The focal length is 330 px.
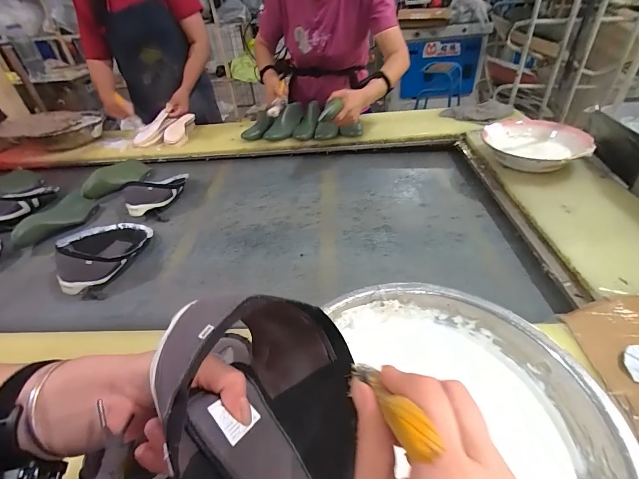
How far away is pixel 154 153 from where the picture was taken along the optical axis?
1.247 meters

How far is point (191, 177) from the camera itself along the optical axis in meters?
1.141

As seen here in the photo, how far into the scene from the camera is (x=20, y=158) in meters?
1.306

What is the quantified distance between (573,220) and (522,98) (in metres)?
0.956

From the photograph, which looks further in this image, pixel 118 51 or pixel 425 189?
pixel 118 51

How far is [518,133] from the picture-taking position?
0.949 meters

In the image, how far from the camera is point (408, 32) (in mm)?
2480

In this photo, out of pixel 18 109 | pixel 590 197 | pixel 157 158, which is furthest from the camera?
pixel 18 109

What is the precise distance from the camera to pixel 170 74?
1402 mm

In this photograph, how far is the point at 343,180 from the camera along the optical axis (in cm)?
102.8

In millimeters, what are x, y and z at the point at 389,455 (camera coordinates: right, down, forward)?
(36, 111, 171)

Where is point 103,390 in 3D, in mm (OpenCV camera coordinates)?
(-157, 109, 241)

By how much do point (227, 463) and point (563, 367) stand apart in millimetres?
349

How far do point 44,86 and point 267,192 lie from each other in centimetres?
165.0

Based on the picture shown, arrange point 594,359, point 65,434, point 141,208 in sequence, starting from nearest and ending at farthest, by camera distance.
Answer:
point 65,434, point 594,359, point 141,208

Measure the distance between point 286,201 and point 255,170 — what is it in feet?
0.833

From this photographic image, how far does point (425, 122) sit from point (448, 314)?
92.6 centimetres

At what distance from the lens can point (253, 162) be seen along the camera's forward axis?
1172mm

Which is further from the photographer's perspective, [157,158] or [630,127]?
[157,158]

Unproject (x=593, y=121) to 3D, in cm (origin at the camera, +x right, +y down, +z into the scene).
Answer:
(74.5, -32.2, 90.5)

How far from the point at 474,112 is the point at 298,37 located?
0.668 meters

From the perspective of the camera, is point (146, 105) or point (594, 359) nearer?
point (594, 359)

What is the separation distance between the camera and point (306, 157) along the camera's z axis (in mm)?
1175
